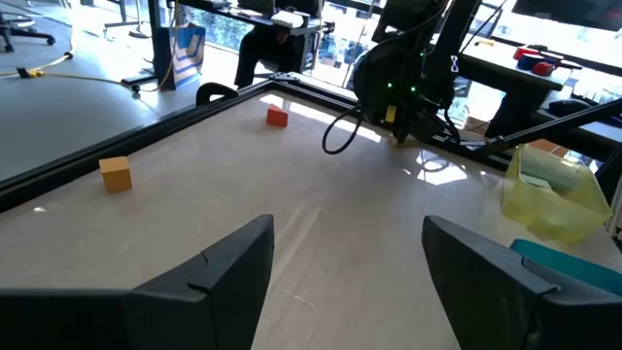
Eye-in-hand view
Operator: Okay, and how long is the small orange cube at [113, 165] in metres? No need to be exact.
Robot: Around 0.04 metres, longest side.
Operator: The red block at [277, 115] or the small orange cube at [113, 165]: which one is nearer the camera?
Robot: Should be the small orange cube.
